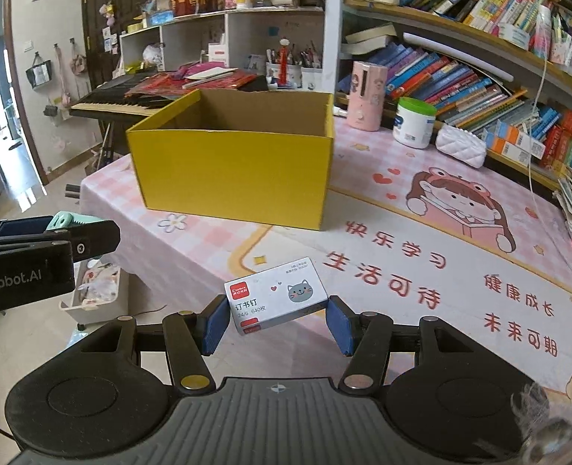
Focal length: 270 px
From where the picture was taken, the point at (139, 24) is about ninety-six centimetres away.
The distance from the yellow box located at (233, 173) to the pink container located at (366, 96) is forty-four centimetres.
Measured from the camera, the pink container located at (366, 96) is fifty-six centimetres away.
Taking depth into account, the green dispenser located at (63, 219) and the point at (139, 24) are one hundred forty-five centimetres apart.
